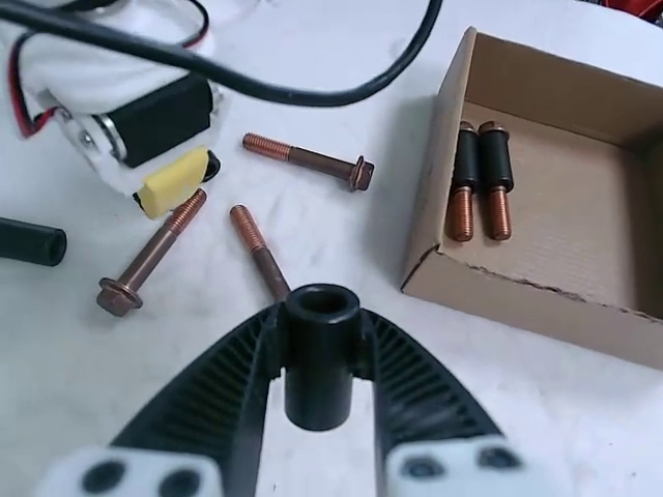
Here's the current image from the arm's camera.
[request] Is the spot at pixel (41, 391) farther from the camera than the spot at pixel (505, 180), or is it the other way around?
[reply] The spot at pixel (505, 180).
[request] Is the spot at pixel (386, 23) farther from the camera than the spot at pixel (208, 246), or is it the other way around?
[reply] The spot at pixel (386, 23).
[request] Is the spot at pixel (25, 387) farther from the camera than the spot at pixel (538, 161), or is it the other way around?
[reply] The spot at pixel (538, 161).
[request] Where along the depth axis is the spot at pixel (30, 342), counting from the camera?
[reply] 0.202 meters.
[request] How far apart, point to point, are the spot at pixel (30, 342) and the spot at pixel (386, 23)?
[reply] 0.296 meters.
